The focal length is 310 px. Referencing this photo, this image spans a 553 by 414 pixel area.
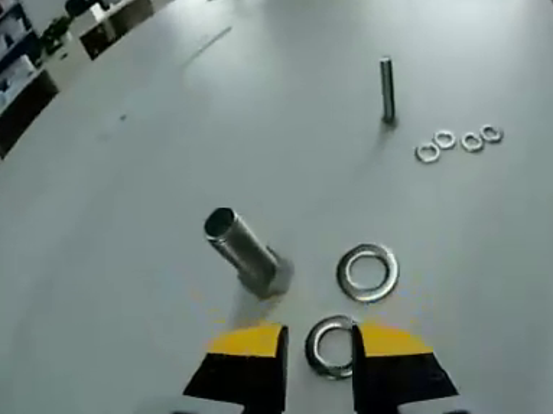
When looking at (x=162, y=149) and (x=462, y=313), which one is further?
(x=162, y=149)

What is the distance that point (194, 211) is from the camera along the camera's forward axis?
9.54 inches

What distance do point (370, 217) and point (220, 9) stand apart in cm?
64.3

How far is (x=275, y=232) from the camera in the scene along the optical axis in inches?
8.15

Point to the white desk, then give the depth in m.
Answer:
[122, 199], 0.285 m

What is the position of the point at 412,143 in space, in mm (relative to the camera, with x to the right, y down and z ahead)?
(103, -48, 213)

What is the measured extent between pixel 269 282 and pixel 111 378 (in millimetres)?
148

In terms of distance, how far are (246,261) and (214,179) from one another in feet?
0.387

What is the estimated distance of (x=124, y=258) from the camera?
0.783 feet

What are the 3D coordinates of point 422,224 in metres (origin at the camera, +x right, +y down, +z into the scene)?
(0.091, 0.012, 0.176)

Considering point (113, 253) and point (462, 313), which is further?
point (113, 253)

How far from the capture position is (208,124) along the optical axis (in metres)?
0.307

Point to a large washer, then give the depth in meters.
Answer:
(332, 346), 0.154 meters

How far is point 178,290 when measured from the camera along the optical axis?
0.205 metres

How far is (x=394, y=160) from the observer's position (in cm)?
20.9

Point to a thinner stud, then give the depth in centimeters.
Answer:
(386, 90), 20.3 centimeters

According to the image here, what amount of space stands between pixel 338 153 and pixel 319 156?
0.049 ft

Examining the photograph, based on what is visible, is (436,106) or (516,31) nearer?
(436,106)

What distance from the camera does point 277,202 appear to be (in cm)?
22.1

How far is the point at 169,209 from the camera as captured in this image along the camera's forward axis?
253mm

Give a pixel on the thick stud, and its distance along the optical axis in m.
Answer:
(246,250), 0.151 m
